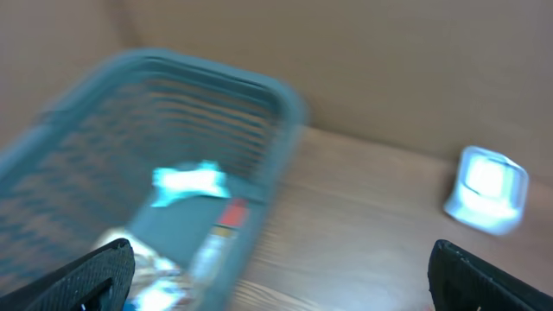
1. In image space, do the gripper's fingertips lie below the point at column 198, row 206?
yep
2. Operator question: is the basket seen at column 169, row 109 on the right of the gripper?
nope
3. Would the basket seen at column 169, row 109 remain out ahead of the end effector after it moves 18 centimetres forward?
yep
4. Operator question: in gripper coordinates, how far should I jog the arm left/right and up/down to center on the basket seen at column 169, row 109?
17.8 centimetres left, 6.2 centimetres down
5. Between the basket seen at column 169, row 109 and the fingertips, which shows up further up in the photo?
the basket seen at column 169, row 109
